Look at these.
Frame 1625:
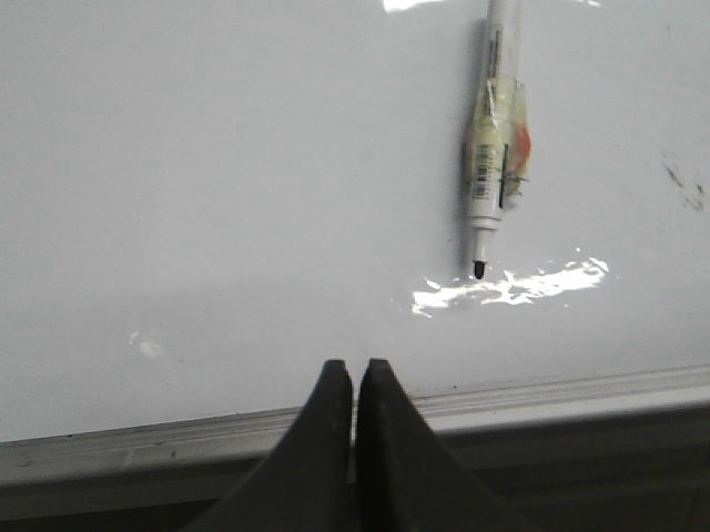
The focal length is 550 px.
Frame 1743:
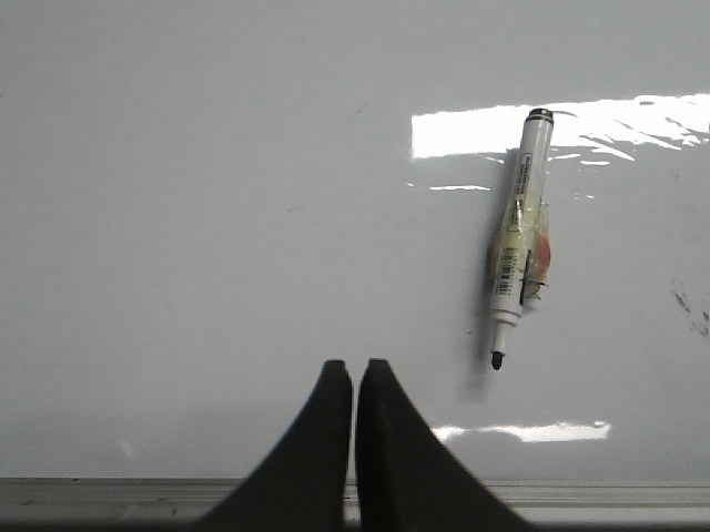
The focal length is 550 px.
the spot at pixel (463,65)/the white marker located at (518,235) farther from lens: spot at pixel (463,65)
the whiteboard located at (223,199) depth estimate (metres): 0.296
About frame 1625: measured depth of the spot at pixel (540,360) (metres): 0.250
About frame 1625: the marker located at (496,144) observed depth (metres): 0.236
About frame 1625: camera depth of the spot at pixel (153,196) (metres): 0.260
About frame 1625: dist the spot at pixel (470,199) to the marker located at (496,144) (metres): 0.026
